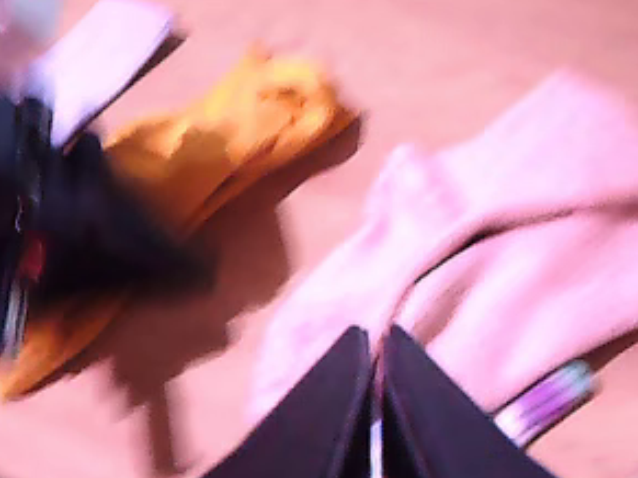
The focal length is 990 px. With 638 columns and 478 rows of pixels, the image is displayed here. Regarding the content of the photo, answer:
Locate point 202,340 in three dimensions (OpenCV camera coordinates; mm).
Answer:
(-50, 44, 437)

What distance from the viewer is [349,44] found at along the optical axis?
549 millimetres

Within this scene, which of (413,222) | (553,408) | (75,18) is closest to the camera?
(553,408)

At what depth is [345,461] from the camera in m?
0.100

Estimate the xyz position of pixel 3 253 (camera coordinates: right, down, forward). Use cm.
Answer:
(-11.4, 0.5, 36.7)

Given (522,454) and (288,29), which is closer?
(522,454)

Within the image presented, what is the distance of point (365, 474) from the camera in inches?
4.65

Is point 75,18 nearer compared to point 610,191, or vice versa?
point 610,191

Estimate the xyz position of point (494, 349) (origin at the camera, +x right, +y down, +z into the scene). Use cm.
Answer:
(6.5, 4.1, 37.1)

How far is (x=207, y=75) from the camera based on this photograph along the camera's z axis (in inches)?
21.97

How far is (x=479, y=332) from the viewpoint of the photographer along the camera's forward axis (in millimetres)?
374

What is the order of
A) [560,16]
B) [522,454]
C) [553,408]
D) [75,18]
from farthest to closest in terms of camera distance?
[75,18], [560,16], [553,408], [522,454]

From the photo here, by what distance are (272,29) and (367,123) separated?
108mm

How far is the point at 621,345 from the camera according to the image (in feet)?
1.274

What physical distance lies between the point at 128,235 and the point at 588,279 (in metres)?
0.183

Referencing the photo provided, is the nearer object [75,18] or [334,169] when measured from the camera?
[334,169]

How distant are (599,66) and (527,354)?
189 mm

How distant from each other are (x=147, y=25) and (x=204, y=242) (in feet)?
0.554

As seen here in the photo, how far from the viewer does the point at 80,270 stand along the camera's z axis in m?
0.436

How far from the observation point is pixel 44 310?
43.2 cm

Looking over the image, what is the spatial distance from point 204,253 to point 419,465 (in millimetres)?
379

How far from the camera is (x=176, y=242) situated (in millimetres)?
428

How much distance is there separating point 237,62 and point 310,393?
425mm
